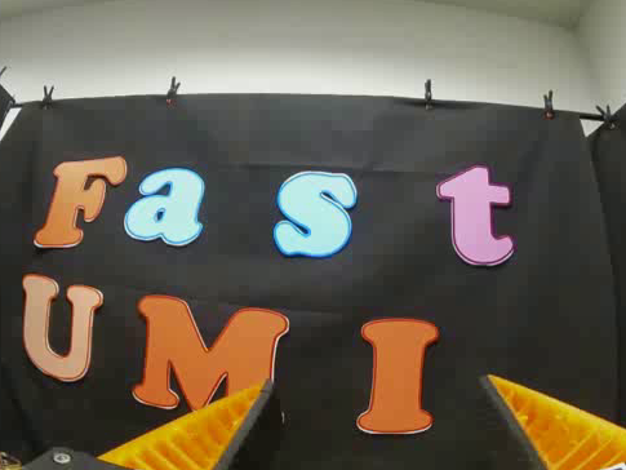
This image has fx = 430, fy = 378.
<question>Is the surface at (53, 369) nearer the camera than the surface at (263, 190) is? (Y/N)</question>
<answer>Y</answer>
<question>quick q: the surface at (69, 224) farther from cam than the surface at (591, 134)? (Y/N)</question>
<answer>N</answer>
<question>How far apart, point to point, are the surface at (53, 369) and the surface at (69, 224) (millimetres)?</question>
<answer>about 409 millimeters</answer>
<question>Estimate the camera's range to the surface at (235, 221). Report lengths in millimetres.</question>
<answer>about 1037 millimeters</answer>
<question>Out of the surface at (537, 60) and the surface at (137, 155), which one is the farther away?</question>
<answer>the surface at (537, 60)</answer>
